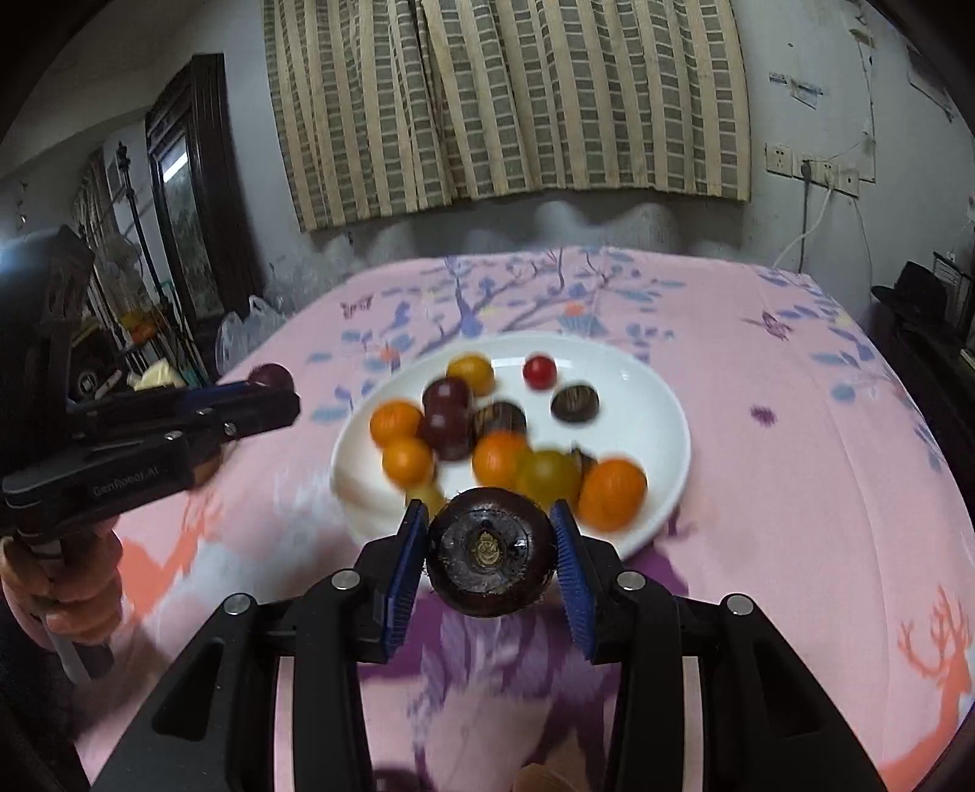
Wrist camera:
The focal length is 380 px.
[request] Shifting my gaze from the dark cherry near 445,427 to the dark red fruit near 272,375 in this shot, do my eyes move right or left?
[reply] Left.
[request] In a coordinate system for this image where y increases upward, would the dark cherry near 445,427 get a higher y value than the dark round fruit near 492,554?
[reply] Yes.
[request] Turn the image a quarter turn anticlockwise: which of the dark round fruit near 492,554 or the dark cherry near 445,427 is then nearer the left-hand edge?
[reply] The dark cherry.
[request] Picture this frame reflected across its horizontal center line. On which side of the dark round fruit near 492,554, left or right, does the dark red fruit near 272,375 land?
[reply] Left.
[request] If the dark cherry near 445,427 gets picked up only if it is not farther from the camera than the dark red fruit near 272,375, does the dark cherry near 445,427 get picked up?
[reply] No.
[request] A list sorted from nearest to farthest from the camera puts the dark red fruit near 272,375 before the dark round fruit near 492,554. Is that order correct or wrong?
[reply] Wrong.
